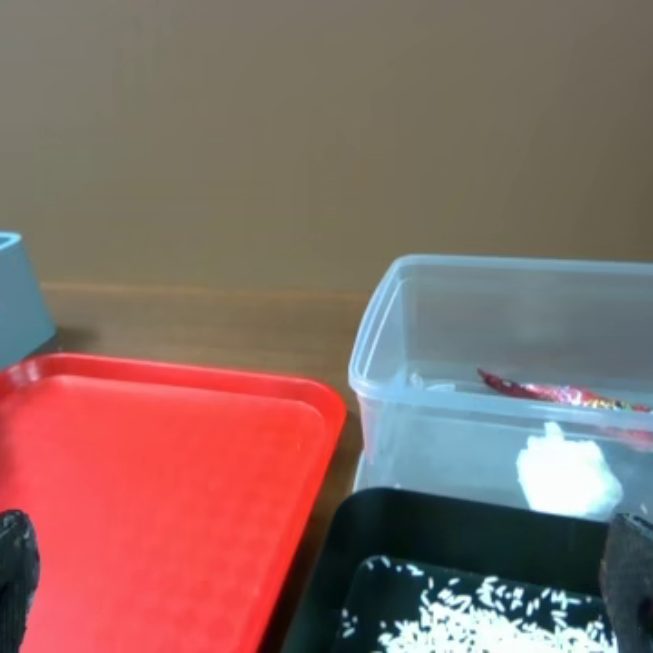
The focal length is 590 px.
Operator: How far ahead of the fingertips is the red tray at (156, 459), measured along the gripper's pointing direction? In centimeters, please. Reply in plain English.
Robot: I'd say 25.1 cm.
Operator: How much further along its pointing direction must the tool tip go to reach the level of the black tray at (476, 537)? In centimeters, please. Reply in plain English.
Robot: 15.5 cm in the pointing direction.
Operator: which way to nudge the arm for the red tray at (156, 459), left or right
Reply in plain English.
Robot: Left, that's it.
